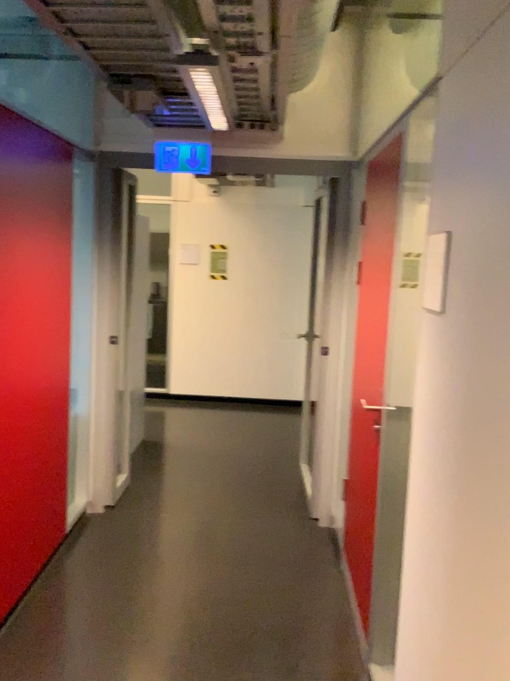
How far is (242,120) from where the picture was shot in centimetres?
338

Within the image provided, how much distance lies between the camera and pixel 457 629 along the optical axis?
153 centimetres

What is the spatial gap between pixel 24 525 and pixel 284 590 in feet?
4.15

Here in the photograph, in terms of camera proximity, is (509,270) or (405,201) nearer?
(509,270)

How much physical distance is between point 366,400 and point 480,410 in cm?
184

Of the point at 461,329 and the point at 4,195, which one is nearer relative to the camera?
the point at 461,329

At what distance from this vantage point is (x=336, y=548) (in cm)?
347

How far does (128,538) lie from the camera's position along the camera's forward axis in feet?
12.8

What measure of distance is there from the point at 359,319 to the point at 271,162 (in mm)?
1085

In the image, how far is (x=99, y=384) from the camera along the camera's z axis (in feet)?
13.4

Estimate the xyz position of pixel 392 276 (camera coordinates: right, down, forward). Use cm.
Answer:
(51, -23, 258)

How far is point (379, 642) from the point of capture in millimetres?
2667

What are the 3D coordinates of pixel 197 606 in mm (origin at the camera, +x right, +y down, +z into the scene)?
(-265, 1212, 3203)

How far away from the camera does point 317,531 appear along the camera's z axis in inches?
162

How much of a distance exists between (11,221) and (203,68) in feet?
3.16

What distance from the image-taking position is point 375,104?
3.96 metres

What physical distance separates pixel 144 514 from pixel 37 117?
7.80ft

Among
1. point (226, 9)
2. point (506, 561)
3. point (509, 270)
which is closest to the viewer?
point (506, 561)

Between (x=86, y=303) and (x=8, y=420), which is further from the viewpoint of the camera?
(x=86, y=303)

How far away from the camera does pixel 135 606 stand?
3.17 metres

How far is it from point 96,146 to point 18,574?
237cm

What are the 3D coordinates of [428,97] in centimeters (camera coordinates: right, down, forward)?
(62, -87, 249)

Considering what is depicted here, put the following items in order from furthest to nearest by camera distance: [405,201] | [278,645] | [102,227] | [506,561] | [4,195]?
[102,227] > [278,645] > [4,195] > [405,201] > [506,561]
